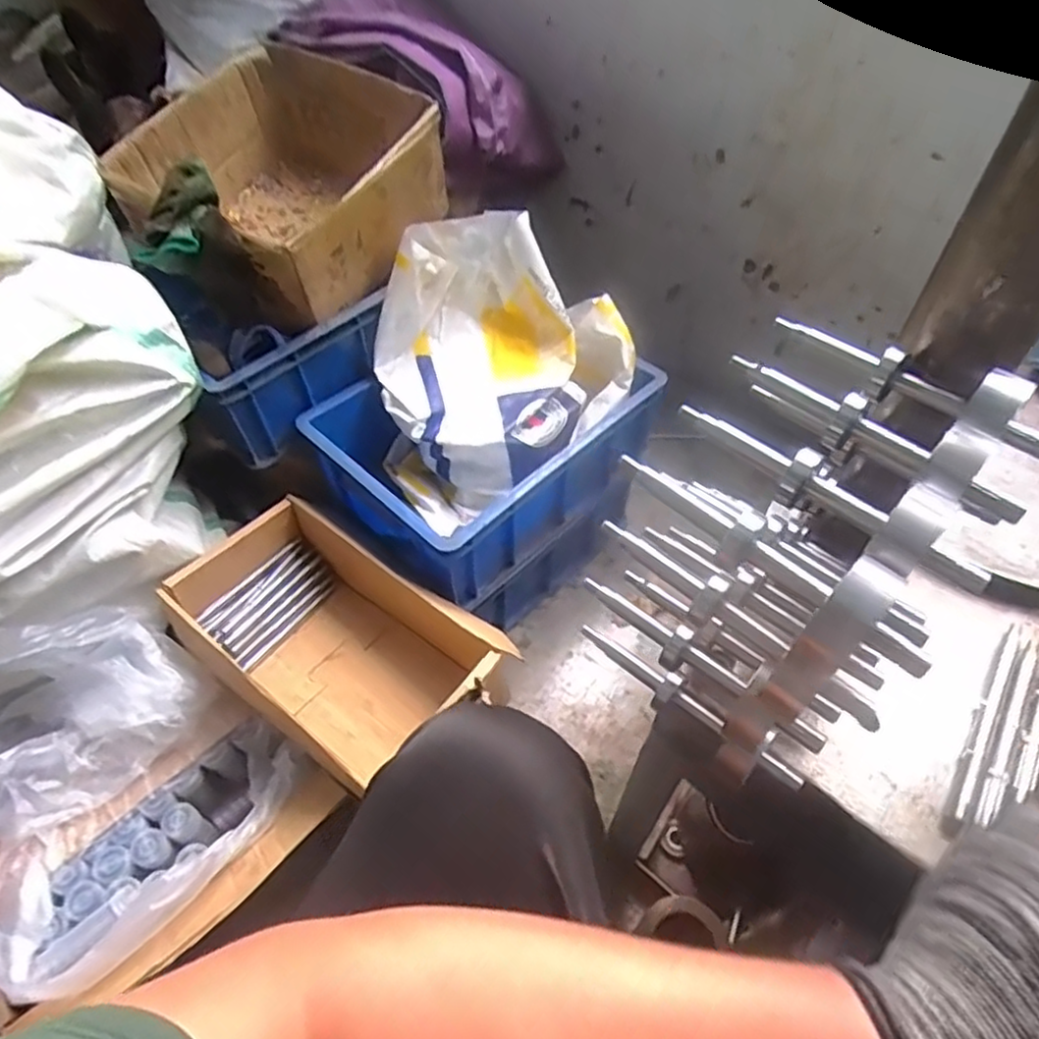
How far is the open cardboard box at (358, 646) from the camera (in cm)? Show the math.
Edge pixels: (158, 591), (517, 658)
Real size ≈ 43.0 cm
Apparent size = √((517 - 158)² + (658 - 591)²) = 365 px
Focal length ≈ 700 px
Depth = focal length · real size / apparent size = 700 · 43.0 / 365 = 82.5 cm
